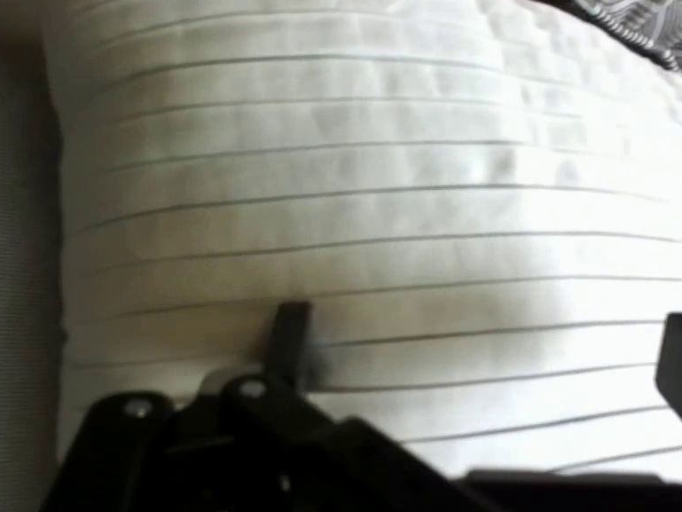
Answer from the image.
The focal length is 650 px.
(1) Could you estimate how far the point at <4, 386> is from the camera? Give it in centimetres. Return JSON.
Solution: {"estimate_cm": 21.1}
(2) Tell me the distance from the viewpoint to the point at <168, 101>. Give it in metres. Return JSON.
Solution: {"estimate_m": 0.168}
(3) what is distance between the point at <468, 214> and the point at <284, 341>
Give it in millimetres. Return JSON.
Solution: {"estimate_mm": 72}
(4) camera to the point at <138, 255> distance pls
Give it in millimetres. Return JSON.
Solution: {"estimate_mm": 163}
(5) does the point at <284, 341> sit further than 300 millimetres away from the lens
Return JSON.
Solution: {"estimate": false}
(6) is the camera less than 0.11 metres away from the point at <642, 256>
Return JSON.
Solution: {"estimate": false}
